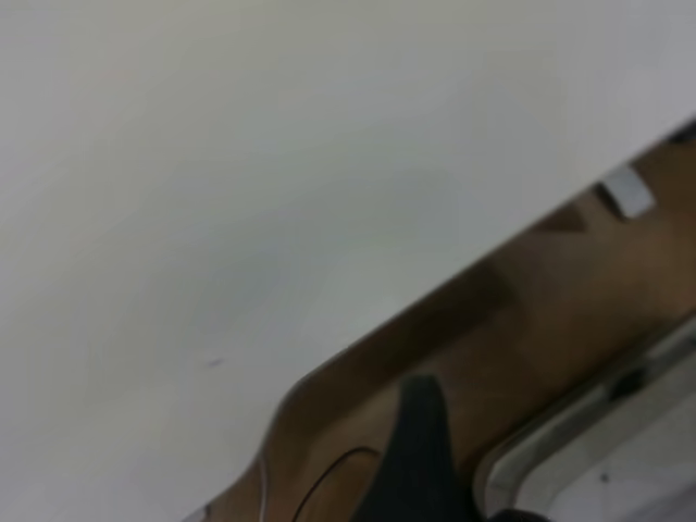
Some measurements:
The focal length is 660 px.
Of point (429,241) and point (444,433), the more remote from the camera is point (429,241).
The real-world distance between point (4,467) and point (407,248) is approximately 22.6 cm.
The direct distance between point (209,434) and point (429,241) works out to 15.1 cm.
By my estimate, point (407,248) is 36.0 cm from the camera.
Taking depth into account, point (444,433) and point (63,427) are 27.9 cm apart.
